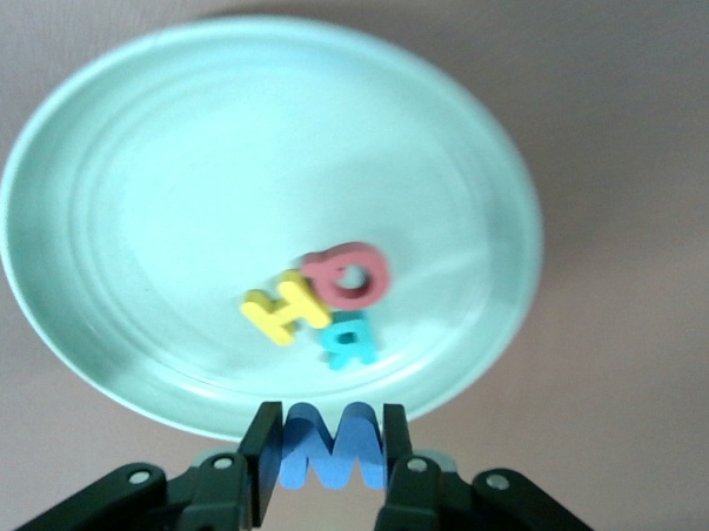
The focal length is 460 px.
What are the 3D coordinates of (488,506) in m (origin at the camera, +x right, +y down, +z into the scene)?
(0.031, 0.055, 0.102)

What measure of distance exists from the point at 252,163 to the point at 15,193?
0.08m

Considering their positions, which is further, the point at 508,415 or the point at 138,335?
the point at 508,415

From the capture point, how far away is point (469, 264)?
0.650 ft

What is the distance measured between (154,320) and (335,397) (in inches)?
3.93

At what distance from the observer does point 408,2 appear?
0.14 meters

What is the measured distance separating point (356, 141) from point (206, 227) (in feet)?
0.23

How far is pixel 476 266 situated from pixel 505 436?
16.5 centimetres

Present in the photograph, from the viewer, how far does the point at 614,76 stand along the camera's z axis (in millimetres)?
164

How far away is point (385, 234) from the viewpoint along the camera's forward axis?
0.19 meters

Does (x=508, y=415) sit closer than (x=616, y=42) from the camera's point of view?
No

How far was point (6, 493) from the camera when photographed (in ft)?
0.98

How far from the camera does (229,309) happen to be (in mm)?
212

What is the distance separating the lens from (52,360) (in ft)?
0.75

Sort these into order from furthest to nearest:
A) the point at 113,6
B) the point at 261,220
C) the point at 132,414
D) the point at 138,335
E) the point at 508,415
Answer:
1. the point at 508,415
2. the point at 132,414
3. the point at 138,335
4. the point at 261,220
5. the point at 113,6

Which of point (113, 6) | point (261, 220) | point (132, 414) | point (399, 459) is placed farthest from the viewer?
point (132, 414)

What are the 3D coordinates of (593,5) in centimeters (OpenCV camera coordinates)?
(7.9, -8.6, 14.9)

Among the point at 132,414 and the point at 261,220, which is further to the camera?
the point at 132,414

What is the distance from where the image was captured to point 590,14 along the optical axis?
15.1cm

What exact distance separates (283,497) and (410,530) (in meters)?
0.28

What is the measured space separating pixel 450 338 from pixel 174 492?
0.470ft

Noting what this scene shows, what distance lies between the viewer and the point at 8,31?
0.14 meters

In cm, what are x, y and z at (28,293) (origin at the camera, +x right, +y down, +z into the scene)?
(-12.3, 1.0, 17.2)
